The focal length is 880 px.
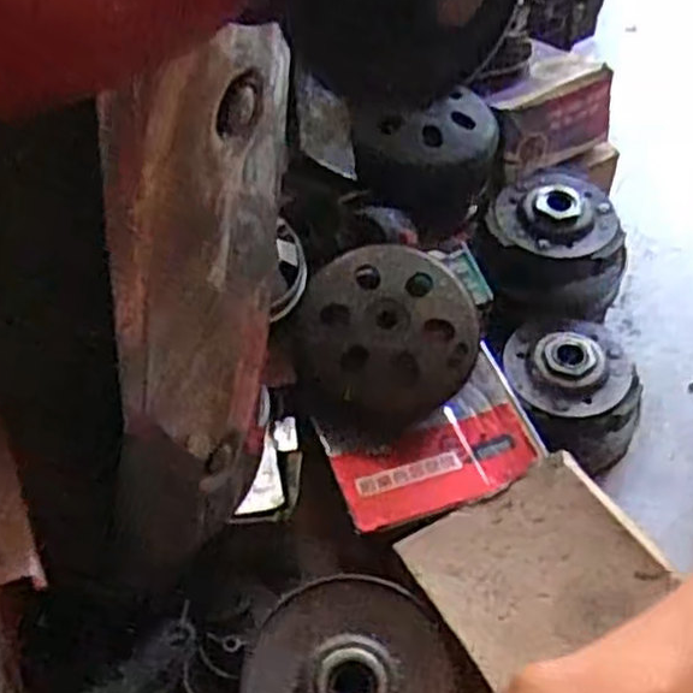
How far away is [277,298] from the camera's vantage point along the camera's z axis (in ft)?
2.149

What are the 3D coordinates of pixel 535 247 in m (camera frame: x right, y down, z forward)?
(0.160, -0.082, 0.742)

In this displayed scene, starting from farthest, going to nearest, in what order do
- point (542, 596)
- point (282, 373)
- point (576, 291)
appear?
point (576, 291), point (282, 373), point (542, 596)

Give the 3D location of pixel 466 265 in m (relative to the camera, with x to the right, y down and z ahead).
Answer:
(0.096, -0.063, 0.701)

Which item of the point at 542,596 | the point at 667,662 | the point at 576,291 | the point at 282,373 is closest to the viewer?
the point at 667,662

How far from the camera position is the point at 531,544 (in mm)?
576

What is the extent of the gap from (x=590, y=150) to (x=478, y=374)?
1.010ft

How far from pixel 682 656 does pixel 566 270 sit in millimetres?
479

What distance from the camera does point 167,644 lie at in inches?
21.12

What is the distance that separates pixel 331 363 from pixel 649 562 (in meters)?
0.254

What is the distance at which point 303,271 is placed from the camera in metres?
0.669

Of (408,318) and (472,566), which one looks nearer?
(472,566)

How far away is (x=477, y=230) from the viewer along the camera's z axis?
2.454 feet

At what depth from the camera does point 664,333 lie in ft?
2.716

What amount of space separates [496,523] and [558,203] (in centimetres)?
30.4

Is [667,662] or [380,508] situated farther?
[380,508]

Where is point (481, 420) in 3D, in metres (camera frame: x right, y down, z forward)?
(0.102, 0.056, 0.647)

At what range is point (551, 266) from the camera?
0.746 metres

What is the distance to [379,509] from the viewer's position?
596 millimetres

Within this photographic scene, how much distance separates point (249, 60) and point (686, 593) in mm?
256

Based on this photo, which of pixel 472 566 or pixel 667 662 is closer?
pixel 667 662

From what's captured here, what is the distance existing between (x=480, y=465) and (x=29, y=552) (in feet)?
1.179

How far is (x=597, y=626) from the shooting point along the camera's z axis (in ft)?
1.751
